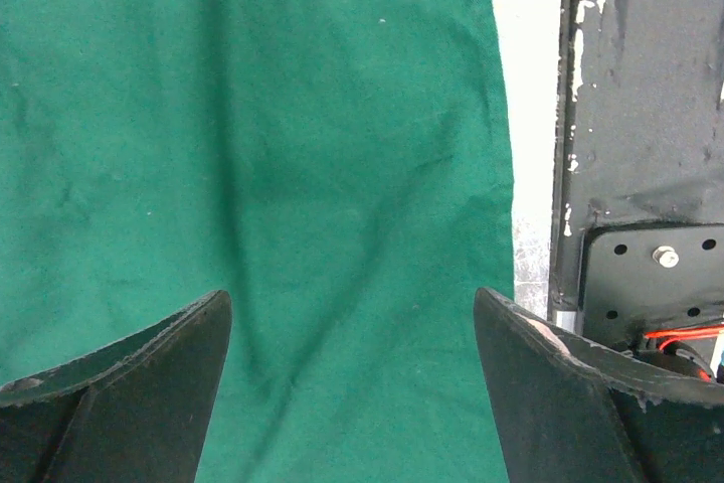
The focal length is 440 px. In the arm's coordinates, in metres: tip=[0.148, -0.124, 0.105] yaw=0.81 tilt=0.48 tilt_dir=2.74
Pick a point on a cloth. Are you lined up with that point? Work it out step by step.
Cloth: at (246, 146)
Spot straight below the gripper: (382, 203)
Error right in the picture ~ -0.073 m
Error up in the picture ~ 0.029 m
Picture right, in the arm's axes = (cos(yaw), sin(yaw)) = (cos(0.81), sin(0.81)) = (0.689, 0.724)
Picture up, in the arm's axes = (-sin(yaw), cos(yaw)) = (-0.724, 0.689)
Move = error right * picture right + error up * picture up = -0.073 * (0.689, 0.724) + 0.029 * (-0.724, 0.689) = (-0.071, -0.033) m
New position = tip + move = (0.148, -0.124) + (-0.071, -0.033) = (0.077, -0.157) m
Length of the move = sqrt((-0.071)**2 + (-0.033)**2) = 0.078 m
Lined up (within 0.02 m)? 0.078 >= 0.02, so no
